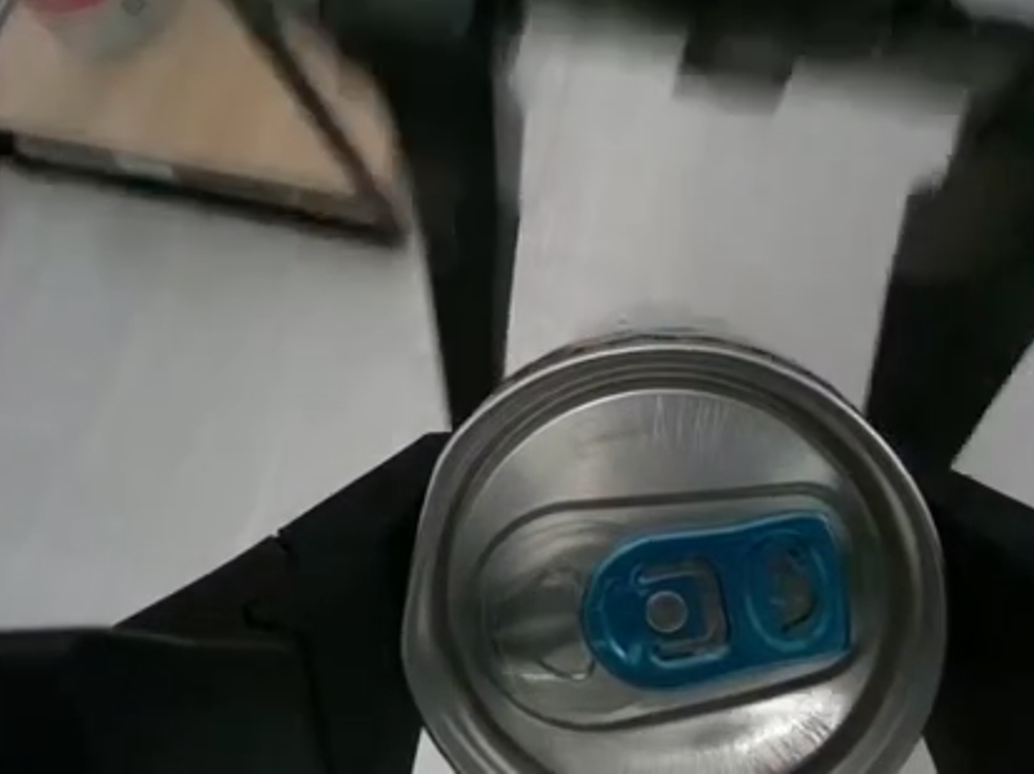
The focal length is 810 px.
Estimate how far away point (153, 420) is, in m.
0.345
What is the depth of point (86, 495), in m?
0.335
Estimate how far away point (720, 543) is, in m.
0.080
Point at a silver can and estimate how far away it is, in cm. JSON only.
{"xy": [675, 602], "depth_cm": 7.9}
